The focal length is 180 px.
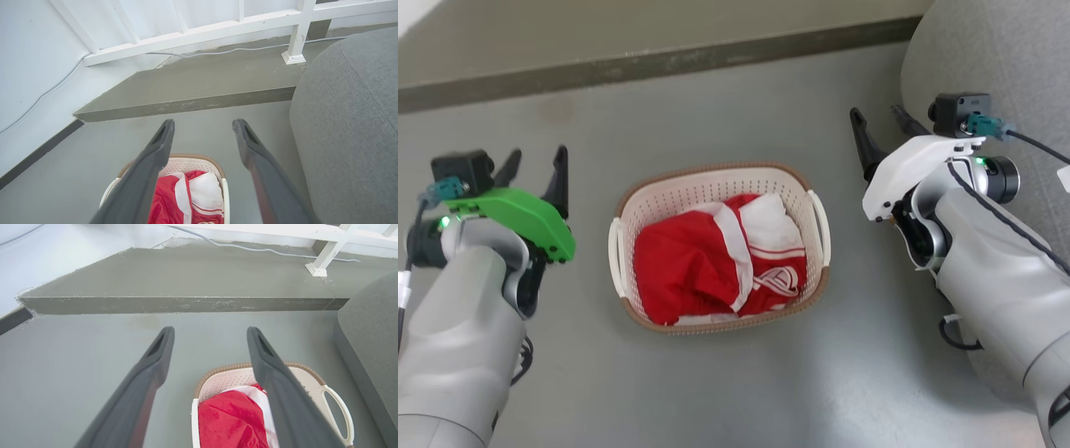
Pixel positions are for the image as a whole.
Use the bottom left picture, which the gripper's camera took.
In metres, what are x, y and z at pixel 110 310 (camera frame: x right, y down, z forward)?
(-0.279, -0.080, 0.570)

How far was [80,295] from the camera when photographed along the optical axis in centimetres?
51.2

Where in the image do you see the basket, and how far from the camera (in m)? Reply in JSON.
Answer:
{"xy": [312, 380], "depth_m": 0.400}

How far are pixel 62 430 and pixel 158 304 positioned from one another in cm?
39.0

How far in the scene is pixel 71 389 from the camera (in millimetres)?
454

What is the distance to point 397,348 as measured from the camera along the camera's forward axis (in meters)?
0.378

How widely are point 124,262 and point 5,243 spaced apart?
0.300 m

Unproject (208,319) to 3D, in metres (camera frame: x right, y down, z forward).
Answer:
(0.033, -0.057, 0.615)

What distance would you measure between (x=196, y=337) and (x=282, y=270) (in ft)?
1.505

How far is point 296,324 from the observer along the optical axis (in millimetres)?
649

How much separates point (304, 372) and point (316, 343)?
0.274m

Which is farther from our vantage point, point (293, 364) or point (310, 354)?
point (310, 354)

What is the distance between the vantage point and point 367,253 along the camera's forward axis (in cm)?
87.9

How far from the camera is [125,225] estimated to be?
0.584m

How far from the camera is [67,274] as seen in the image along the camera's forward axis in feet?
1.801

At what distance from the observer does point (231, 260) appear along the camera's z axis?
2.299 feet

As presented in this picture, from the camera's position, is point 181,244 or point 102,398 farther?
point 181,244
